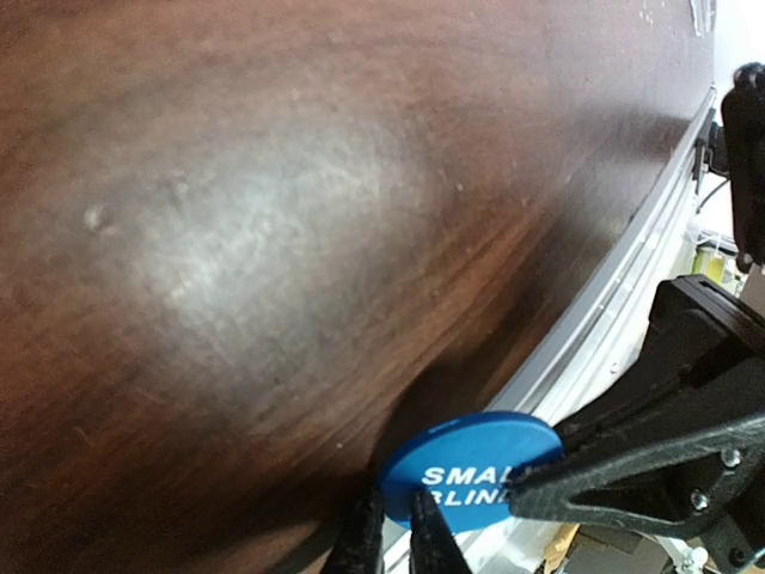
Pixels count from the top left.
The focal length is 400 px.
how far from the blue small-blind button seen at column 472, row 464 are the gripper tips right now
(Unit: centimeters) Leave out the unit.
2.3
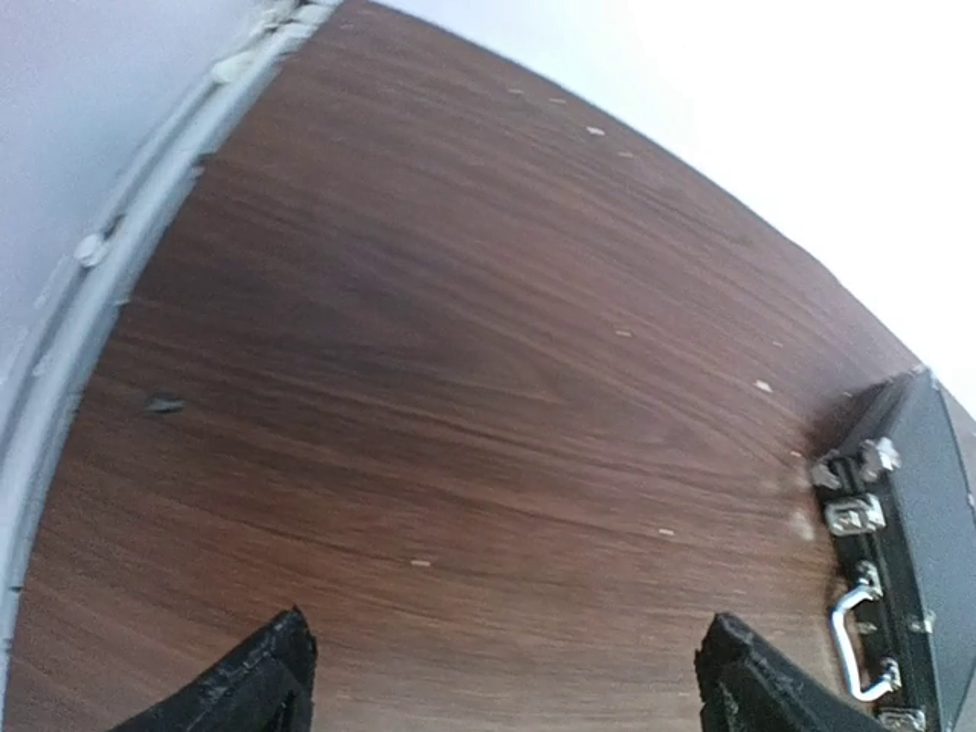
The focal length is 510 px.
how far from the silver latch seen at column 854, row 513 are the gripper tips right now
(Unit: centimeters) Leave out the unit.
31.4
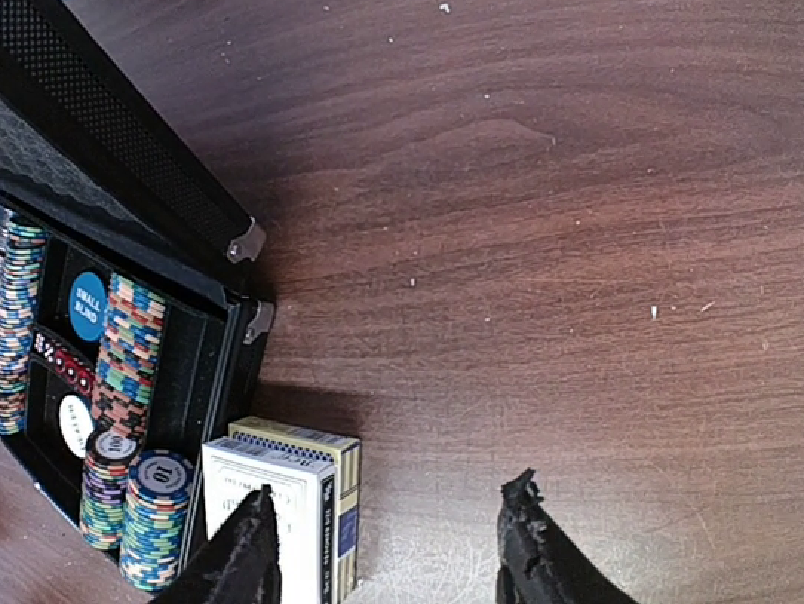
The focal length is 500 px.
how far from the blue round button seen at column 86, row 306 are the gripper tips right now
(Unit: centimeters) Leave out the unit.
29.4
